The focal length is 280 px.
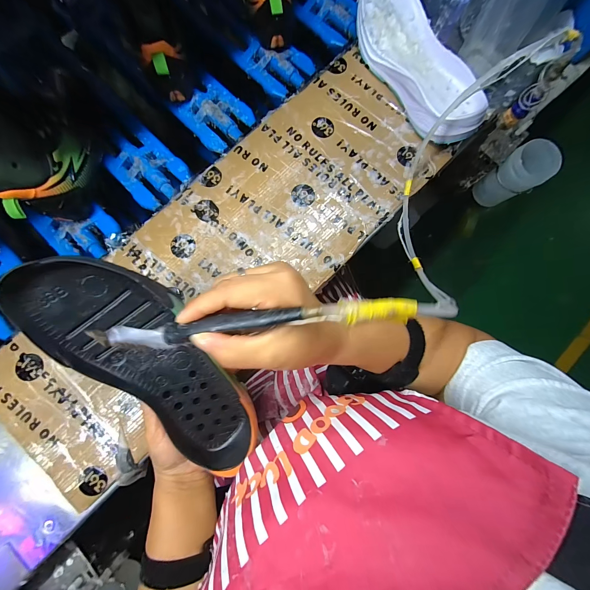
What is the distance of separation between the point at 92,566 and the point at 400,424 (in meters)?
0.485

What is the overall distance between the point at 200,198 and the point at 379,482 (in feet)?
1.263

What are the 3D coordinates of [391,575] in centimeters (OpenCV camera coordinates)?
(5.0, 14.4, 14.1)

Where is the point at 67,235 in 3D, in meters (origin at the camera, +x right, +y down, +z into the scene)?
(-0.350, -0.092, 0.424)

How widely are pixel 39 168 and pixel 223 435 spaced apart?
40.0 cm

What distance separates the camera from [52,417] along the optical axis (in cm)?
34.8

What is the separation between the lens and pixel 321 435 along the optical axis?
21.6cm

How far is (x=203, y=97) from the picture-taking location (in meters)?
0.454

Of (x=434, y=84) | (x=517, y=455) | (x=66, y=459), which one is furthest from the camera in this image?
(x=434, y=84)

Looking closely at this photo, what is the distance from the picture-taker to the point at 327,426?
0.726 feet

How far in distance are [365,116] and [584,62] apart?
39.4 centimetres

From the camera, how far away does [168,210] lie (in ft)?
1.273

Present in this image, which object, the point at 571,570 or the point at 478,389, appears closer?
the point at 571,570

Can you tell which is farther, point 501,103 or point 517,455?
point 501,103

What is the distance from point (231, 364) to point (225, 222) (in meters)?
0.267

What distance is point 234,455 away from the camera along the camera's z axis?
289mm

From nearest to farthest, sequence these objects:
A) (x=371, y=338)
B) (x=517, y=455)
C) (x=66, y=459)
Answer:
(x=517, y=455) < (x=371, y=338) < (x=66, y=459)

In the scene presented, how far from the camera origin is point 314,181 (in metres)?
0.401

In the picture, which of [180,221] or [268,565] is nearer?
[268,565]

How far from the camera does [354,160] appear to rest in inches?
16.07

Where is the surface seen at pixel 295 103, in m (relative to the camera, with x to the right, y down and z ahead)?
(0.000, -0.292, 0.418)

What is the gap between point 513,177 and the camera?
0.497 metres

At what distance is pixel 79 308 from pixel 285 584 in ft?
0.830
